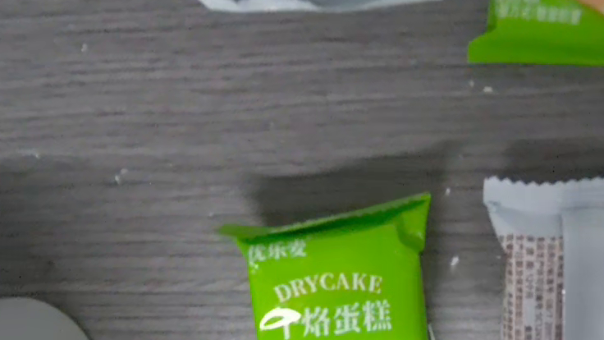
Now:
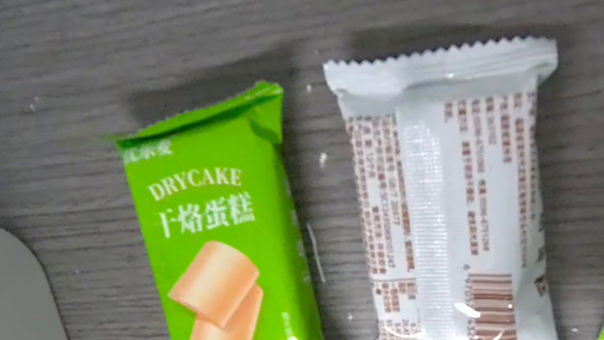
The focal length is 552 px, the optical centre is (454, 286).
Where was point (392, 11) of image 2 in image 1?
[549, 127]
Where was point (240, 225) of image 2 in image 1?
[374, 332]
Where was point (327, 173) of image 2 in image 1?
[457, 277]
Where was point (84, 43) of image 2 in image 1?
[190, 119]
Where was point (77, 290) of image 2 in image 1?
out of view
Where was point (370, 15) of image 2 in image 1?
[525, 127]
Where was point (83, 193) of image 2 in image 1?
[168, 274]
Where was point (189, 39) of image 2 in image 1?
[319, 128]
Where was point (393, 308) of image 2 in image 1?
out of view
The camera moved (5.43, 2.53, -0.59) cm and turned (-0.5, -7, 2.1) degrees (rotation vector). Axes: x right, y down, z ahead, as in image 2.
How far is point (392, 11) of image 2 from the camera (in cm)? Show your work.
In image 1: (549, 127)
Lens distortion: small, but non-square pixels can throw off triangulation
Depth ≈ 13.9 cm
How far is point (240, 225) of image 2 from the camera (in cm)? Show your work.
In image 1: (374, 332)
Lens distortion: small
With the camera's turn undone = (374, 332) rotated by (0.5, 7, -2.1) degrees = (444, 328)
Parallax in x = 444 - 240 = 204 px
Pixels from centre = 444 - 454 = -10 px
Depth = (focal length · move right - pixels from centre · move ahead) / parallax = (552 · 5.43 - (-10) · (-0.59)) / 204 = (2997.36 - 5.9) / 204 = 2991.46 / 204 = 14.7 cm
